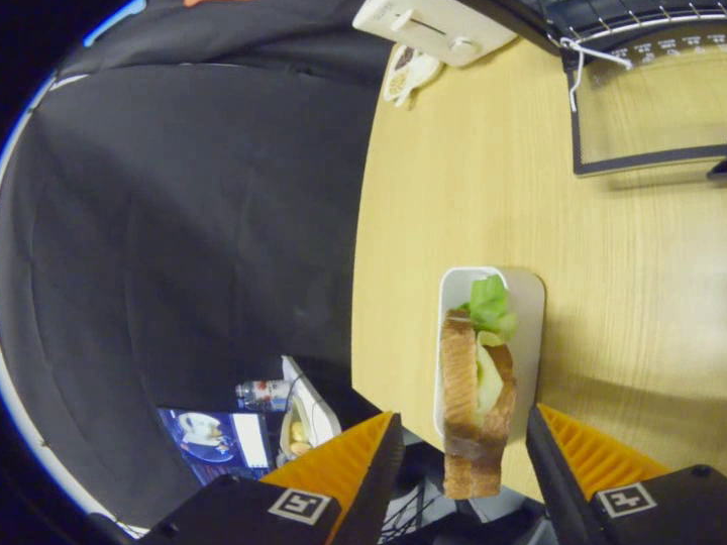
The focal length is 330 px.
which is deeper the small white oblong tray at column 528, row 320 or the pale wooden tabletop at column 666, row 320 The small white oblong tray
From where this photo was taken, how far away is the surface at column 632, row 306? 0.149 meters
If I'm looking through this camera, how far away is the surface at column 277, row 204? 0.883 meters
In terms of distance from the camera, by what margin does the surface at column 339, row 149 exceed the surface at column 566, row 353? 0.691 meters
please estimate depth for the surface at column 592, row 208 0.185 meters
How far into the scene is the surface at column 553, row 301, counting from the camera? 0.207 meters
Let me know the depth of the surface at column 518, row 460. 0.206 meters
